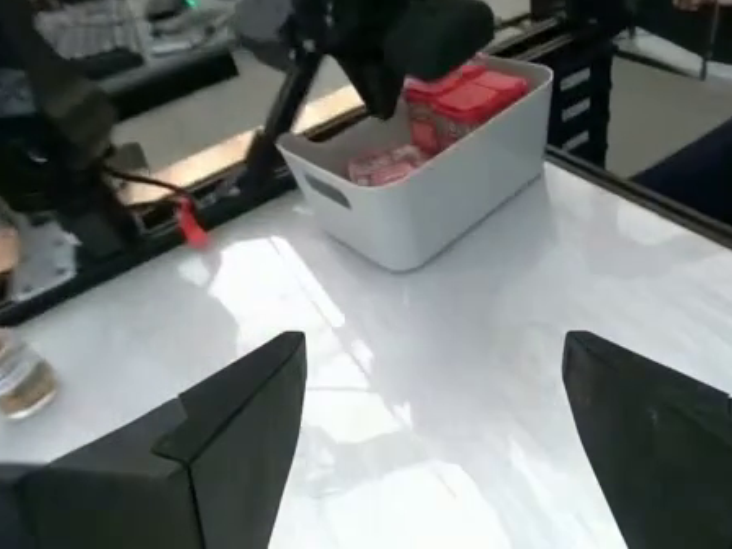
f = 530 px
Query: Describe the move, relative to the hand, that would put the fingertips at the round tan-lidded spice jar.
(A) right 25.9 centimeters, down 13.6 centimeters, forward 20.1 centimeters
(B) right 25.9 centimeters, up 13.6 centimeters, forward 20.1 centimeters
(C) left 25.9 centimeters, down 13.6 centimeters, forward 20.1 centimeters
(D) left 25.9 centimeters, up 13.6 centimeters, forward 20.1 centimeters
Result: (C)
